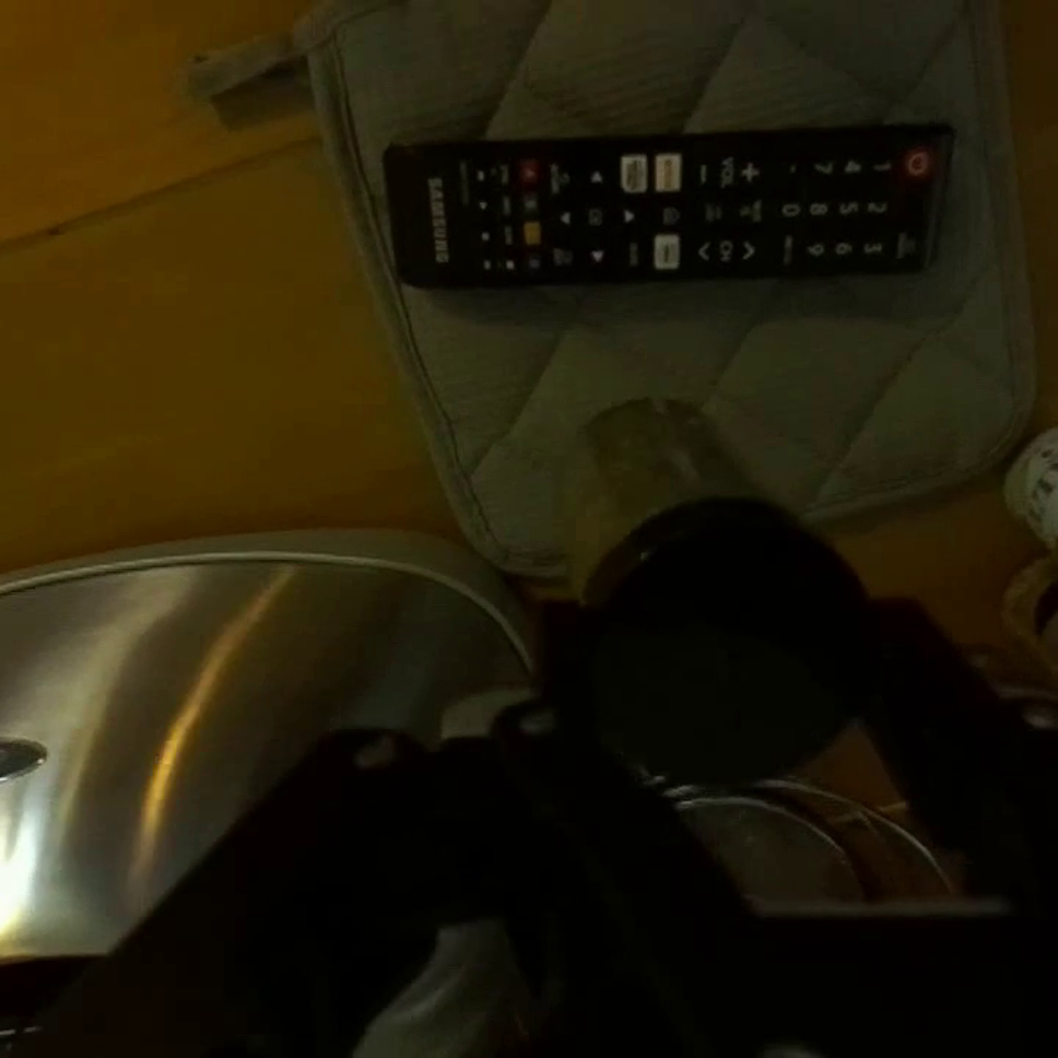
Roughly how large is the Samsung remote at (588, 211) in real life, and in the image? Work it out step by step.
Real size ≈ 17.1 cm
Edge pixels: (390, 219), (944, 197)
Size in pixels = sqrt((944 - 390)^2 + (219 - 197)^2) = 554 px
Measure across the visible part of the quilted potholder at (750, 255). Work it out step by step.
Real size ≈ 21.3 cm
Edge pixels: (380, 297), (1017, 226)
Size in pixels = sqrt((1017 - 380)^2 + (297 - 226)^2) = 641 px
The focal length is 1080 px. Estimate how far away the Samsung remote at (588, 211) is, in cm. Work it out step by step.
Distance = focal length * real size / size in pixels = 1080 * 17.1 / 554 = 33.3 cm
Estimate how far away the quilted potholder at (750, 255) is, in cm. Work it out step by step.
Distance = focal length * real size / size in pixels = 1080 * 21.3 / 641 = 35.9 cm
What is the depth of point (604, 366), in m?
0.372
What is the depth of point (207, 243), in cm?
36.5
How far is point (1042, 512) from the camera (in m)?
0.357
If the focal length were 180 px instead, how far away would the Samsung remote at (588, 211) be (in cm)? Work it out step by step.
Distance = focal length * real size / size in pixels = 180 * 17.1 / 554 = 5.6 cm
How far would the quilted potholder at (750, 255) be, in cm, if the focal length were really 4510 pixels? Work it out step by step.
Distance = focal length * real size / size in pixels = 4510 * 21.3 / 641 = 149.9 cm
